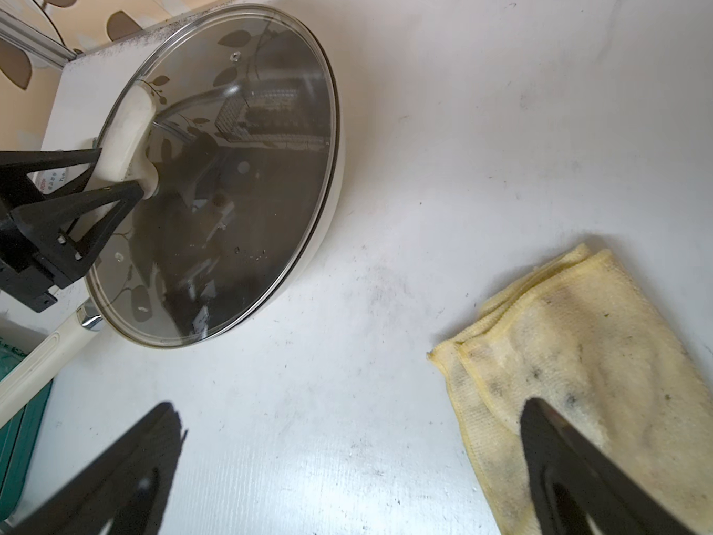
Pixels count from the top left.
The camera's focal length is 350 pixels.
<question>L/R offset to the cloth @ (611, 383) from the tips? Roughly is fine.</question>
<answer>0.17 metres to the right.</answer>
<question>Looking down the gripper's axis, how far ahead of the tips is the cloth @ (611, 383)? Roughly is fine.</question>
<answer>Approximately 0.09 metres.</answer>
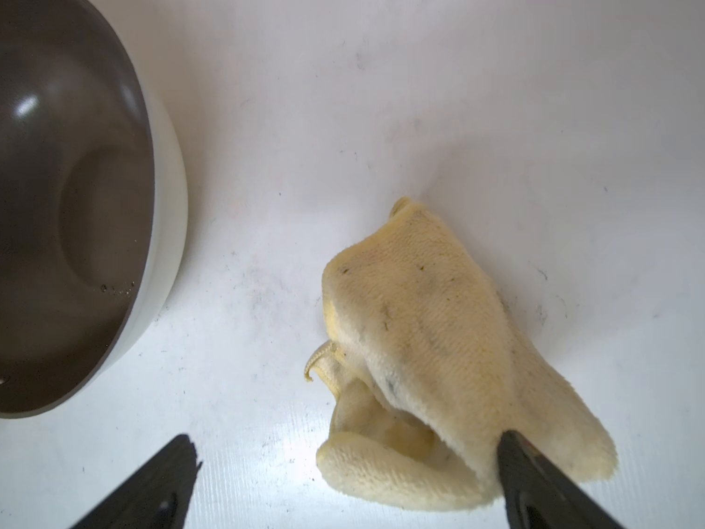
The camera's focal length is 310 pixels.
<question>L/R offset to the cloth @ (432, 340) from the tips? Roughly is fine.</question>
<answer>0.04 metres to the right.</answer>
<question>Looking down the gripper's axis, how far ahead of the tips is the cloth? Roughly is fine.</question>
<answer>Approximately 0.04 metres.</answer>
